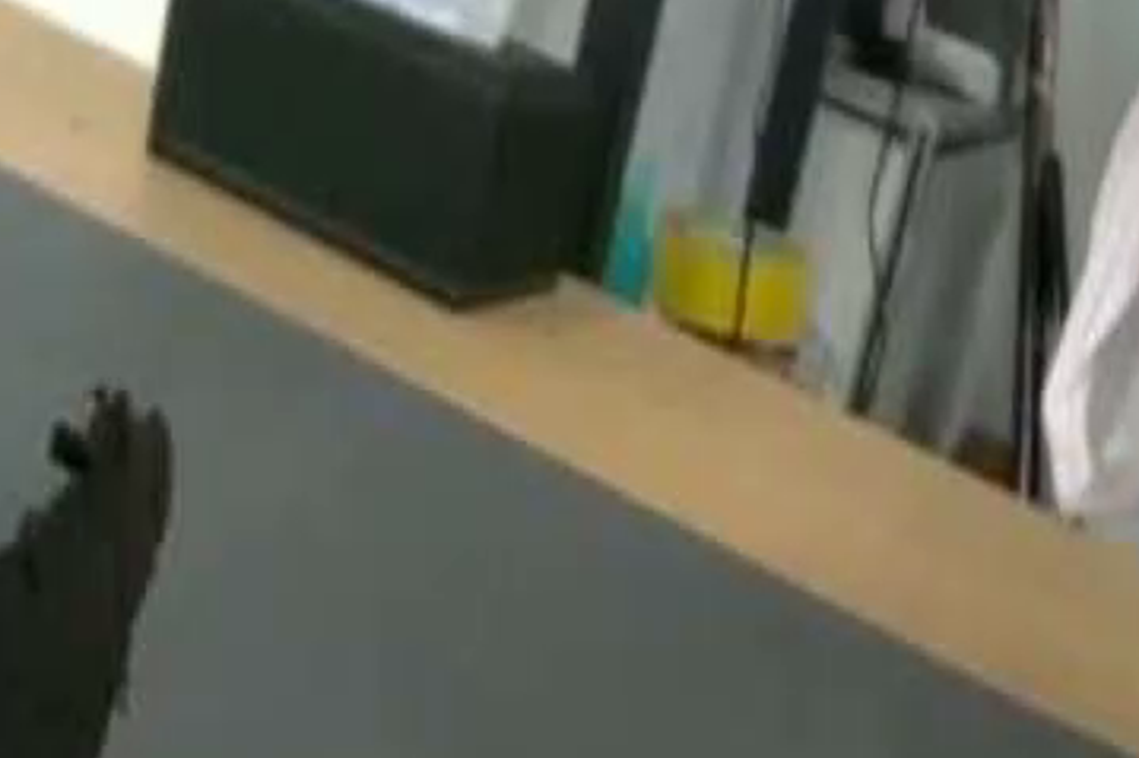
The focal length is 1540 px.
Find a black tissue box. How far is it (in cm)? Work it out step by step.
Pixel: (410, 144)
Edge pixels: (165, 36), (591, 219)
Span in the image = √((591 − 165)² + (219 − 36)²) = 464 px
Actual span ≈ 26.4 cm
Distance from the camera = focal length × actual span / span in the image = 1540 × 26.4 / 464 = 87.6 cm
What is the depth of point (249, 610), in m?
0.487
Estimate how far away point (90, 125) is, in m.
0.866
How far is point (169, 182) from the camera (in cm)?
84.1
